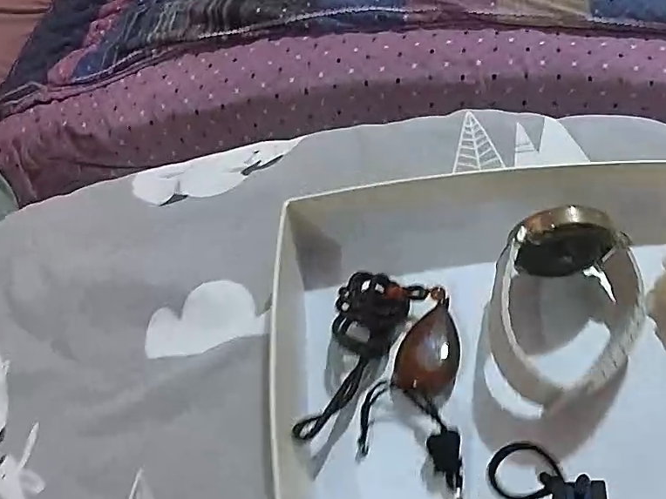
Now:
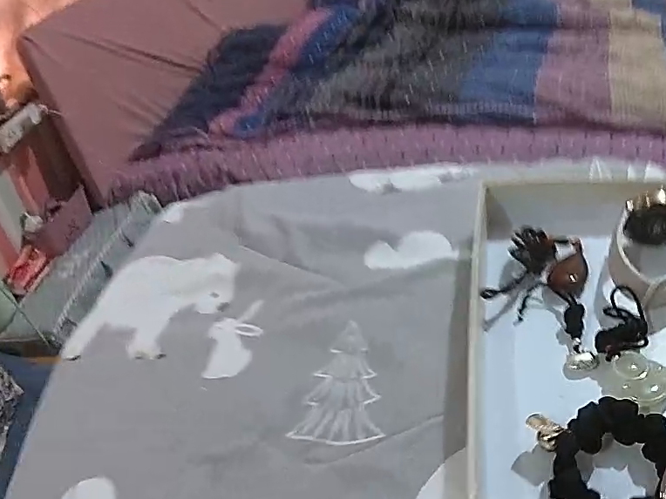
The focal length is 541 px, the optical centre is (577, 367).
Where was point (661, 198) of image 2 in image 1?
[570, 218]
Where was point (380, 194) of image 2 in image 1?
[167, 209]
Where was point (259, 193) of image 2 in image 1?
[38, 218]
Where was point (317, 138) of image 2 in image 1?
[161, 71]
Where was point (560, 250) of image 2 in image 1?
[415, 306]
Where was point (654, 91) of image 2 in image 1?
out of view
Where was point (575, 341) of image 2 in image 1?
[454, 493]
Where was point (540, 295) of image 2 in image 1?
[389, 399]
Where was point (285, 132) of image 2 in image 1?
[126, 69]
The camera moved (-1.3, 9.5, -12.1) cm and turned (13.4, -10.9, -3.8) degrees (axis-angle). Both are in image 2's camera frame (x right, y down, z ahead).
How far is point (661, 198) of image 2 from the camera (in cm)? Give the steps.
Match in image 1: (570, 218)
Lens distortion: too large to triangulate
Depth ≈ 32.1 cm
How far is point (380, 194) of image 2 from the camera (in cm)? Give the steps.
Match in image 1: (167, 209)
Lens distortion: too large to triangulate
Depth ≈ 38.4 cm
